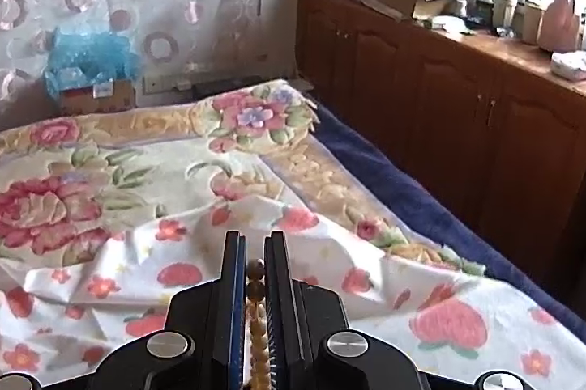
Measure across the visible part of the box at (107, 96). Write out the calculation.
Physical size ≈ 29.8 cm
Opposite edges: (59, 107), (135, 91)
Size in the image = sqrt((135 - 59)^2 + (107 - 91)^2) = 78 px
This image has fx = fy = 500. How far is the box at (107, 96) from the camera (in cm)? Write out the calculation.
Distance = focal length * physical size / size in the image = 500 * 29.8 / 78 = 191.0 cm
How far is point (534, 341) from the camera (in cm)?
39.6
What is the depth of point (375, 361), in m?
0.072
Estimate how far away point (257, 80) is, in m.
2.309
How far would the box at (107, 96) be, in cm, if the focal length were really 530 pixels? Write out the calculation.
Distance = focal length * physical size / size in the image = 530 * 29.8 / 78 = 202.5 cm
